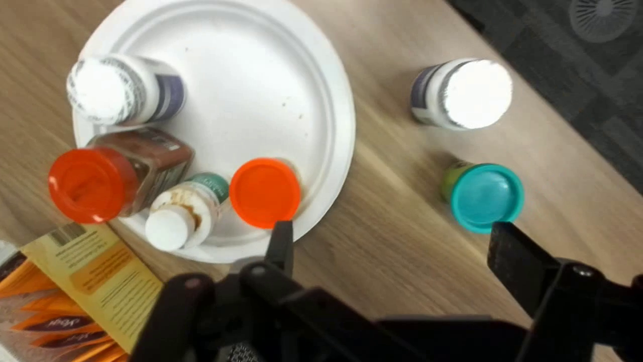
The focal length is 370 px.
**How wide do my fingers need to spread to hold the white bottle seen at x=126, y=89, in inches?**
1.7 inches.

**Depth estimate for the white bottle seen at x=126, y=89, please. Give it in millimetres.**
219 millimetres.

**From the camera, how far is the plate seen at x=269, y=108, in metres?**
0.302 metres.

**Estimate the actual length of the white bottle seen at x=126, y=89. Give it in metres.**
0.084 metres.

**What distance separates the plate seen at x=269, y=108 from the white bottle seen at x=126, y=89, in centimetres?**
11.0 centimetres.

